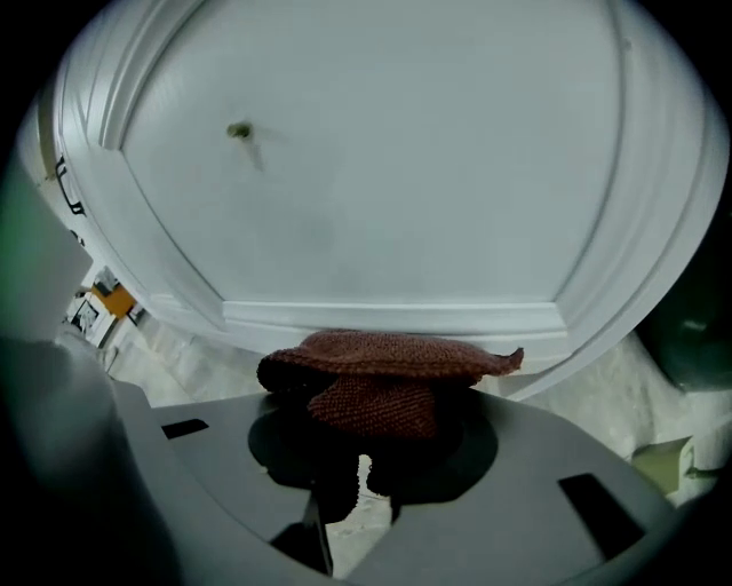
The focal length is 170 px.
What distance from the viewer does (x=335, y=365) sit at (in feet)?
0.243

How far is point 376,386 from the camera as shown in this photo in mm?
70

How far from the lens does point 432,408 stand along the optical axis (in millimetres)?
68

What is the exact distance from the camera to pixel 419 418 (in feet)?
0.205

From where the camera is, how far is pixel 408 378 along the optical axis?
0.229 ft

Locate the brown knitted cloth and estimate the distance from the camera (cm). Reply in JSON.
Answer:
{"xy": [389, 370], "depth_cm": 7.0}

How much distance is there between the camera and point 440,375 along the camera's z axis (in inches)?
2.75

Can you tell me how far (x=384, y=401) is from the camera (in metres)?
0.066

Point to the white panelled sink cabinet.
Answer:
(376, 172)
